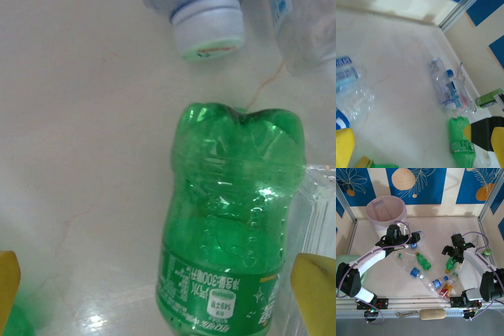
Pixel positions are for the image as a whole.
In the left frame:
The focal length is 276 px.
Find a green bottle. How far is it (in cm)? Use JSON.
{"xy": [230, 231], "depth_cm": 11.6}
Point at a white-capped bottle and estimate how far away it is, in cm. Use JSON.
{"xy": [208, 28], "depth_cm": 11.9}
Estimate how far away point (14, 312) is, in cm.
20.4
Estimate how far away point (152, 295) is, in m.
0.19
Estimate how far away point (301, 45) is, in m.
0.14
